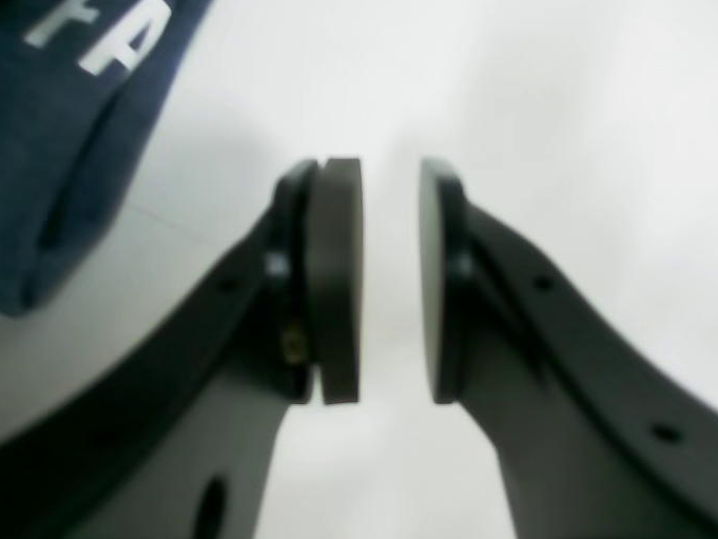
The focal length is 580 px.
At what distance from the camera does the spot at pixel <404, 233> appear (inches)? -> 7.8 in
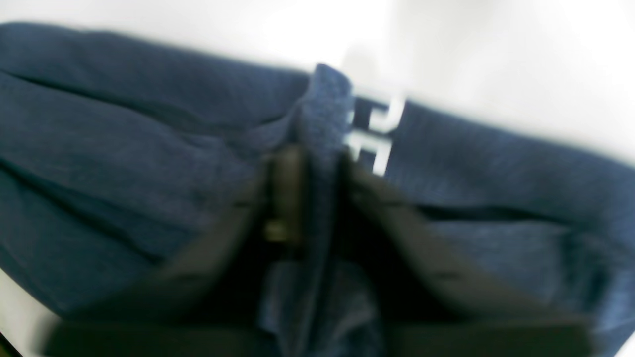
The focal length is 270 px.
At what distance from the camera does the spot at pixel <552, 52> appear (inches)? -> 5.3 in
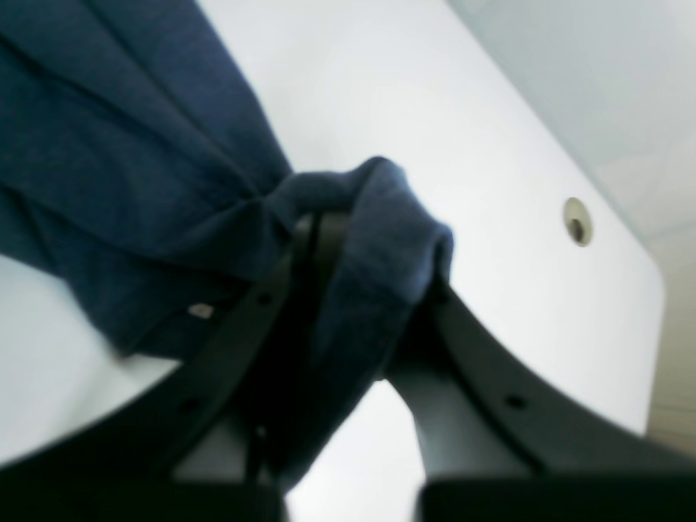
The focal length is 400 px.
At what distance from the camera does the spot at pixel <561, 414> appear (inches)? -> 2.2 in
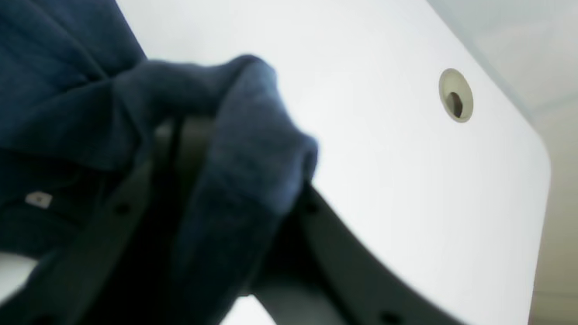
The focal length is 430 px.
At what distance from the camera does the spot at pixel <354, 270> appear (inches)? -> 2.8 in
